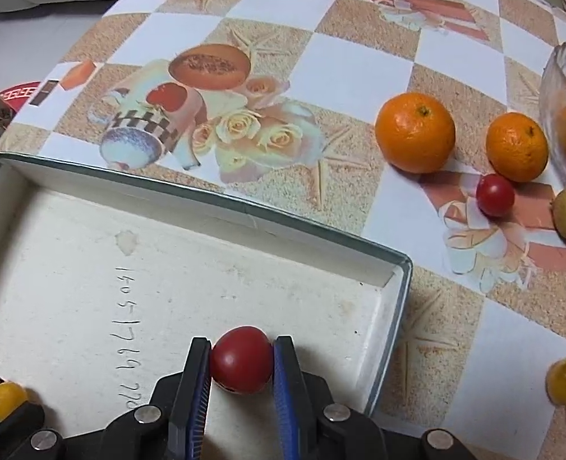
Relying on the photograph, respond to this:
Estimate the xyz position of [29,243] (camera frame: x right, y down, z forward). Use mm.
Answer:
(-138, 5, 153)

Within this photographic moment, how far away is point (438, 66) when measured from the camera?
190 millimetres

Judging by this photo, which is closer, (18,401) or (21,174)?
(18,401)

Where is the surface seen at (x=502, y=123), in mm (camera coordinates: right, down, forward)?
(114, -57, 145)

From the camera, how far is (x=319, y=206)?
15.7cm

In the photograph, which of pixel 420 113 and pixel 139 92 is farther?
pixel 139 92

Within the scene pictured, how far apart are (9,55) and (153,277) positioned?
1.901 metres

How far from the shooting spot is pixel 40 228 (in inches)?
6.14

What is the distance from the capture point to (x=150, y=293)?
0.459 feet

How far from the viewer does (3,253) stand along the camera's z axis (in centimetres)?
15.2

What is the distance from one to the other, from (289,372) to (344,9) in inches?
9.40

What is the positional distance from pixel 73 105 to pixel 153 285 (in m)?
0.148

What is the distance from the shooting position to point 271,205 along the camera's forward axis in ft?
0.518

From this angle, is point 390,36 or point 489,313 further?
point 390,36

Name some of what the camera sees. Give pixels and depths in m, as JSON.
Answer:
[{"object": "red cherry tomato", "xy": [241, 366], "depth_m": 0.107}]

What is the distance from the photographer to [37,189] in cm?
16.6

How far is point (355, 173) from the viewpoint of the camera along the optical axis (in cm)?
16.2

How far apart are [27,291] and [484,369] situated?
0.227 meters
